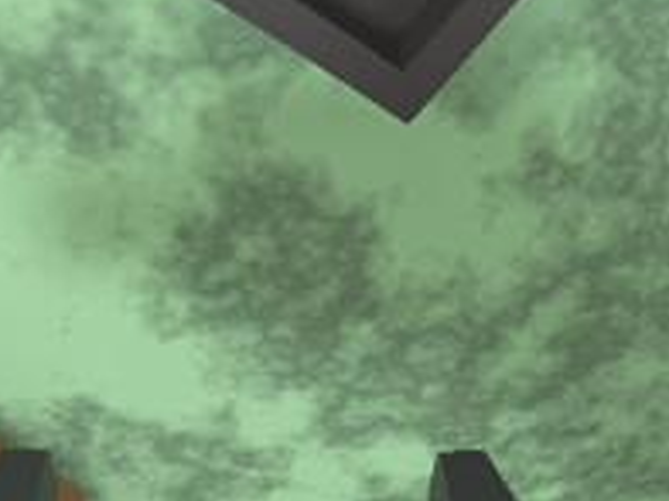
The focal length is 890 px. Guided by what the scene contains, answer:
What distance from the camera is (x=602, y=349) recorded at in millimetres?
200

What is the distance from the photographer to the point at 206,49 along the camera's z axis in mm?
145

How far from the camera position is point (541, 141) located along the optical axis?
0.536 feet

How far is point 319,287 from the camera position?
0.588 ft

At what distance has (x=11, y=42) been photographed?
0.14 metres
